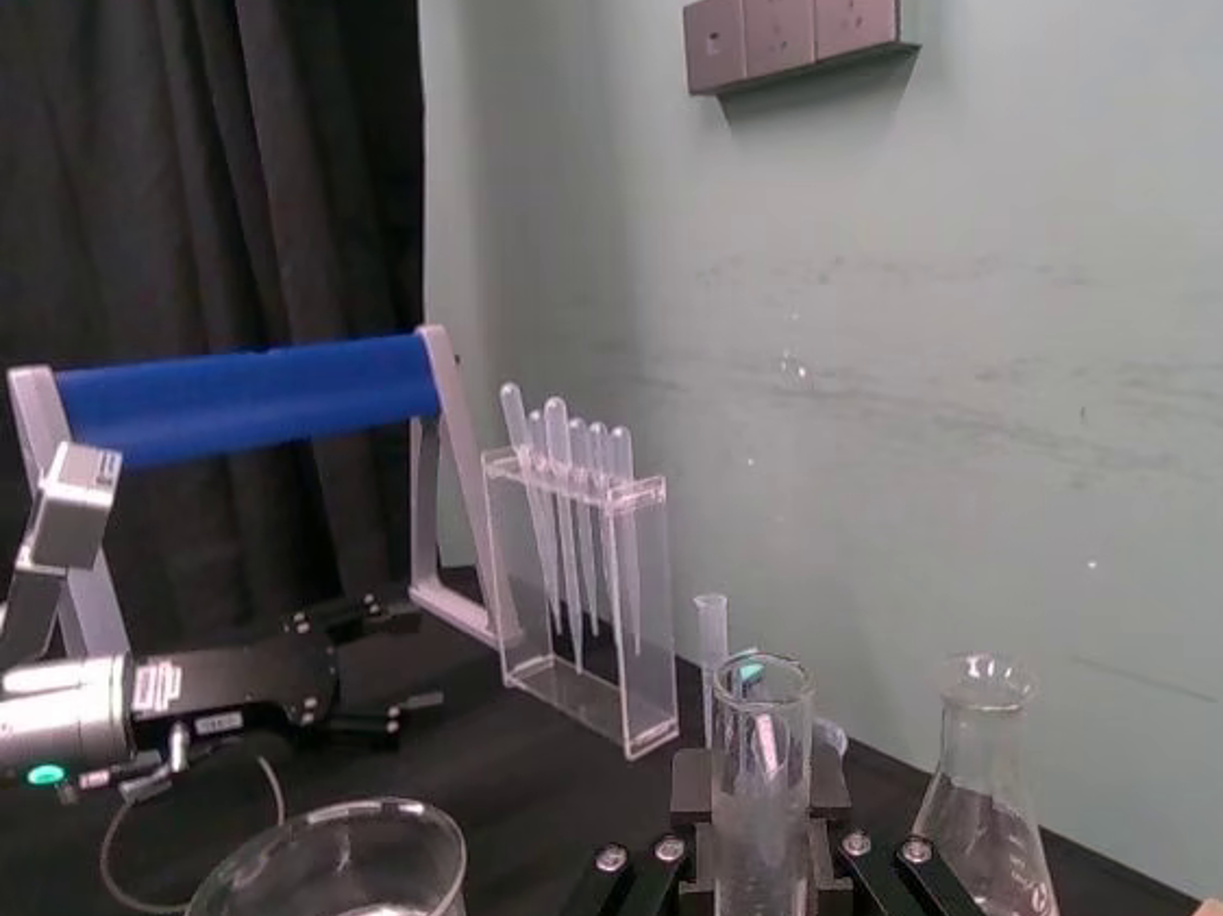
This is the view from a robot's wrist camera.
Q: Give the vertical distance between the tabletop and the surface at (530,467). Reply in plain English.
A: Its height is 18 centimetres.
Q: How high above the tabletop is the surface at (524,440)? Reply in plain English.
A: Its height is 20 centimetres.
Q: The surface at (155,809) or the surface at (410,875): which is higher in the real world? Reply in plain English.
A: It's the surface at (410,875).
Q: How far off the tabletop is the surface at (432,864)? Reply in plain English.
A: It's 10 centimetres up.
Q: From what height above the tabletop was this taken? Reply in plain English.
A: The camera is at 34 centimetres.
